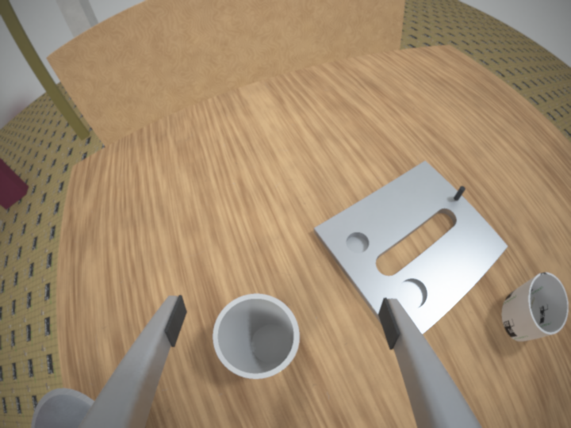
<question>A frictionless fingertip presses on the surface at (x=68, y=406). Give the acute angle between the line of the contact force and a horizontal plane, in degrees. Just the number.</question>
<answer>27</answer>
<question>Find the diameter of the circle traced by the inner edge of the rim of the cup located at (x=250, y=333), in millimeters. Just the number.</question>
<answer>45</answer>
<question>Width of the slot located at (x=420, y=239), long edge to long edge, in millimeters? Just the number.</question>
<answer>22</answer>
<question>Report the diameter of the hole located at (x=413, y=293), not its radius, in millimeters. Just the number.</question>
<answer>26</answer>
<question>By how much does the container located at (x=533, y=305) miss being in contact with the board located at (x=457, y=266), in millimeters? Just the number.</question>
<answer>33</answer>
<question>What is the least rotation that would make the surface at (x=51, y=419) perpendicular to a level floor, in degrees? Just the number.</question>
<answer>27</answer>
